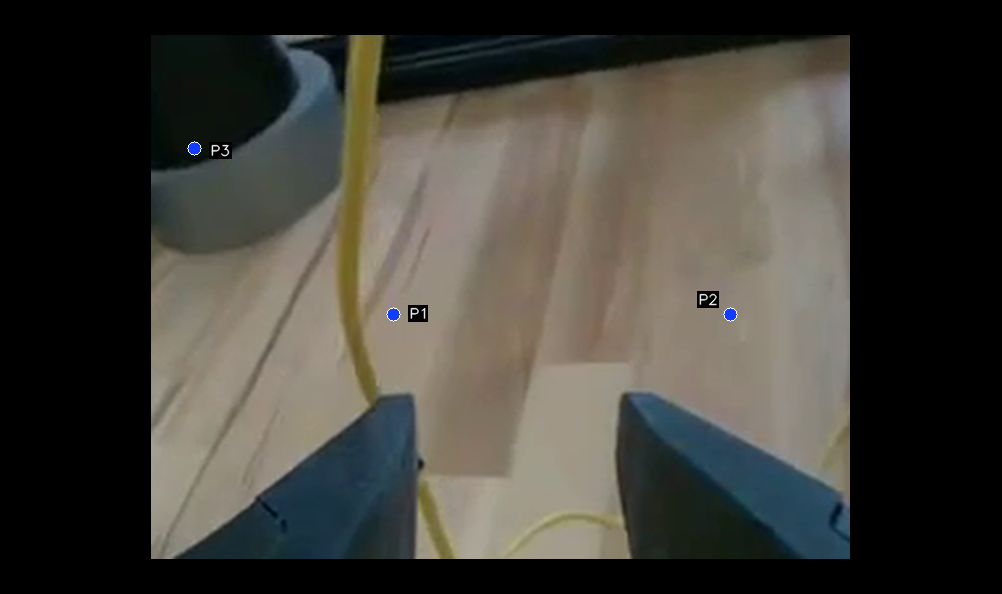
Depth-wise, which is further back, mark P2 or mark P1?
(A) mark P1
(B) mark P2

(A)

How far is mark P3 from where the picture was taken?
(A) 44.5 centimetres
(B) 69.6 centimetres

(A)

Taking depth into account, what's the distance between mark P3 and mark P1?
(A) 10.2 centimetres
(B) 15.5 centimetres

(B)

